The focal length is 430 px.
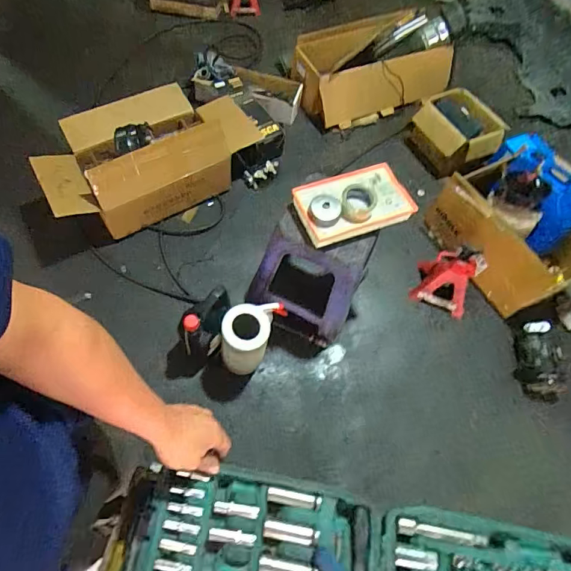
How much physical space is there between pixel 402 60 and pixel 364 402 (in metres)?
1.583

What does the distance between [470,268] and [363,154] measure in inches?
30.91

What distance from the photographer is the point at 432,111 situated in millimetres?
1904

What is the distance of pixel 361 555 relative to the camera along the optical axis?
0.657 m

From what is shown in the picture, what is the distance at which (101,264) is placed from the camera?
5.568 ft

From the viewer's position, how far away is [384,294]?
70.30 inches

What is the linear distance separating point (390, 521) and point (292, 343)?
94.9cm

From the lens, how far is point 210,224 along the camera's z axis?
1.764m

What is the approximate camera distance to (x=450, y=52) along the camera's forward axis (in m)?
2.088

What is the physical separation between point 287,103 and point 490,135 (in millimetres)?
897

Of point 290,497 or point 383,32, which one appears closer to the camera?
point 290,497

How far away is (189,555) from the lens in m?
0.622

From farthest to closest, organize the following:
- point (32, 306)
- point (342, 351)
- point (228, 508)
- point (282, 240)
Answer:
point (342, 351)
point (282, 240)
point (228, 508)
point (32, 306)

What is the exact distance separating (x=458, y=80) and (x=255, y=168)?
1246mm

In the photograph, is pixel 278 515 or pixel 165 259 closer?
pixel 278 515

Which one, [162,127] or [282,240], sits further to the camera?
[162,127]

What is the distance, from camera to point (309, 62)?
1968 millimetres

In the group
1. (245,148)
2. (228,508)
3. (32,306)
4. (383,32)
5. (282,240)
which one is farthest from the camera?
(383,32)

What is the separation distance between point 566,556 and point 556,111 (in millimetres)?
2285

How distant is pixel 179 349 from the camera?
5.041 feet

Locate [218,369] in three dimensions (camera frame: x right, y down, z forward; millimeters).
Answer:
(-245, 289, 1535)

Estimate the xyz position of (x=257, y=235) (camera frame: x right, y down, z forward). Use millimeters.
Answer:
(-126, -219, 1801)

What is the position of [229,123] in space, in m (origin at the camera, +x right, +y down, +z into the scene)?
(-0.247, -0.711, 1.795)
